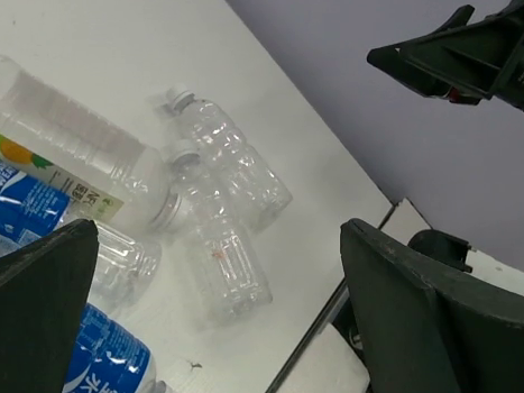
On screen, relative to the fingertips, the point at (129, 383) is lower.
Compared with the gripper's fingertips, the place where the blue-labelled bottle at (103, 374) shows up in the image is lower.
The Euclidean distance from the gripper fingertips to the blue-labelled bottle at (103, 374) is 9.0 inches.
